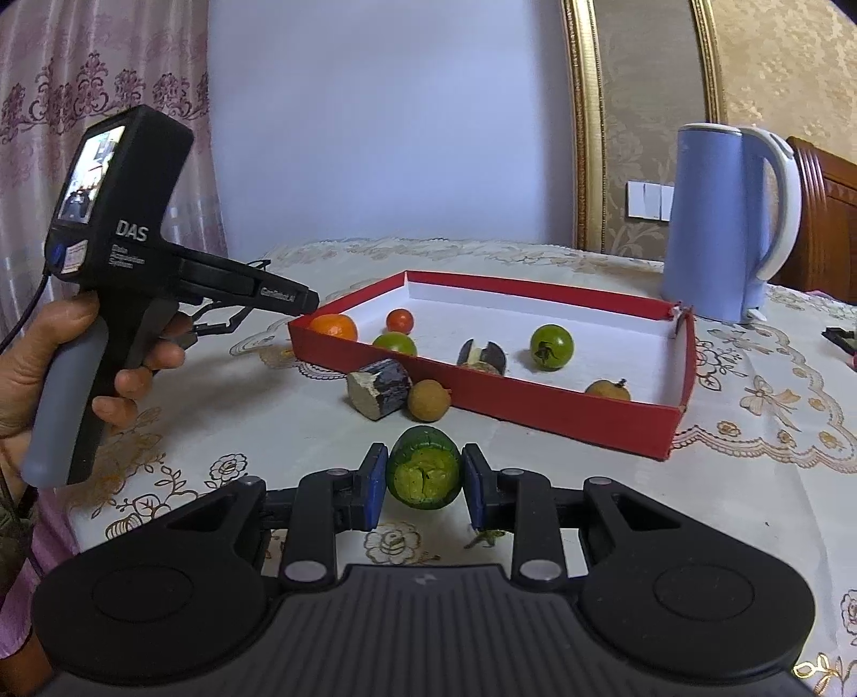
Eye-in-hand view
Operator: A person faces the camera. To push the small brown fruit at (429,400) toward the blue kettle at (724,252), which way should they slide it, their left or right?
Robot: left
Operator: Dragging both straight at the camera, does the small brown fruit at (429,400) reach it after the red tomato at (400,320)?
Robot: no
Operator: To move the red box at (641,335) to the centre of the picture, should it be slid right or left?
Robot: left
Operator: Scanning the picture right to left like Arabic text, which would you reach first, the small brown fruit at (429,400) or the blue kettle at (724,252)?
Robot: the blue kettle
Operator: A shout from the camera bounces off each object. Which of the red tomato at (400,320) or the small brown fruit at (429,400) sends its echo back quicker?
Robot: the small brown fruit
